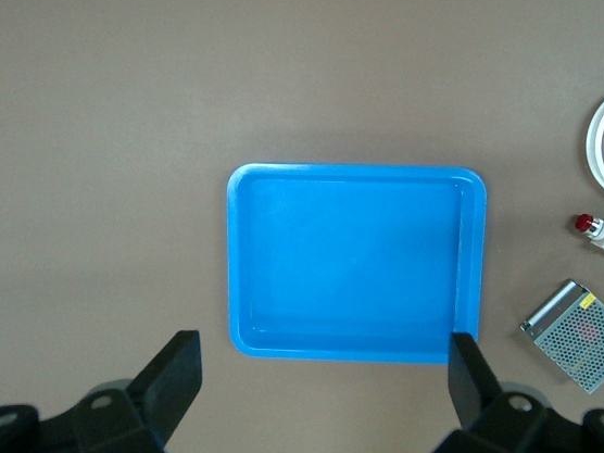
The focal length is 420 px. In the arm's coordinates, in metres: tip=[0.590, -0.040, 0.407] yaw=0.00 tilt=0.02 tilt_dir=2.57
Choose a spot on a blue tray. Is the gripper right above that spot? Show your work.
Blue tray: pixel (355, 260)
Spot straight below the gripper: (348, 219)
Error right in the picture ≈ 0.008 m
Error up in the picture ≈ -0.057 m
Picture right, in the arm's axes = (cos(yaw), sin(yaw)) = (cos(0.00), sin(0.00)) = (1.000, 0.000)
Picture up, in the arm's axes = (-sin(yaw), cos(yaw)) = (0.000, 1.000)
Move = error right * picture right + error up * picture up = 0.008 * (1.000, 0.000) + (-0.057) * (0.000, 1.000) = (0.008, -0.057) m
Target = tip + move = (0.590, -0.040) + (0.008, -0.057) = (0.598, -0.097) m
Length of the move = sqrt(0.008^2 + (-0.057)^2) = 0.058 m
Lined up (within 0.02 m)? 0.058 >= 0.02, so no
